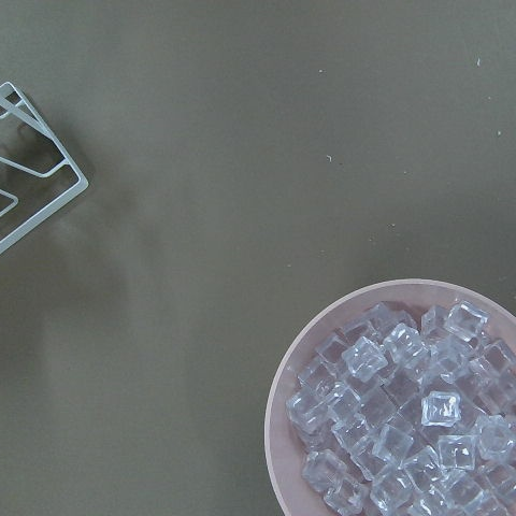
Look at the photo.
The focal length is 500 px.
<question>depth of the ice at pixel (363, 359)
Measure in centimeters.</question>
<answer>Approximately 36.2cm</answer>
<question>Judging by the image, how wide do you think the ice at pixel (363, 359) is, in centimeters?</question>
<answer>Approximately 2.8cm</answer>
